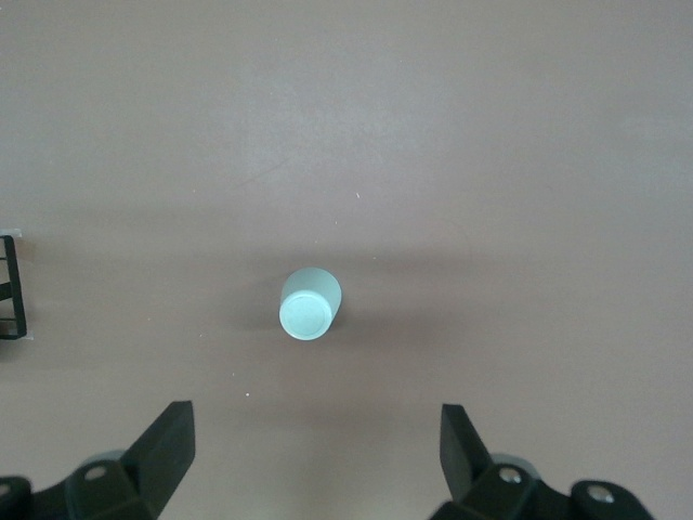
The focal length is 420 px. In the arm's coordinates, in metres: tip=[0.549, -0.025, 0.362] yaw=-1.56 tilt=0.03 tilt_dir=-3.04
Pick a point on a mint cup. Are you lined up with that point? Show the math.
Mint cup: pixel (311, 293)
Where the gripper would land: (336, 265)
Error right in the picture ~ -0.025 m
Error up in the picture ~ -0.016 m
Picture right, in the arm's axes = (cos(yaw), sin(yaw)) = (cos(-1.56), sin(-1.56)) = (0.011, -1.000)
Picture up, in the arm's axes = (-sin(yaw), cos(yaw)) = (1.000, 0.011)
Move = error right * picture right + error up * picture up = -0.025 * (0.011, -1.000) + (-0.016) * (1.000, 0.011) = (-0.016, 0.025) m
Goal = tip + move = (0.549, -0.025) + (-0.016, 0.025) = (0.533, 0.000) m
Length of the move = sqrt((-0.016)**2 + 0.025**2) = 0.030 m
Lined up (within 0.02 m)? 0.030 >= 0.02, so no
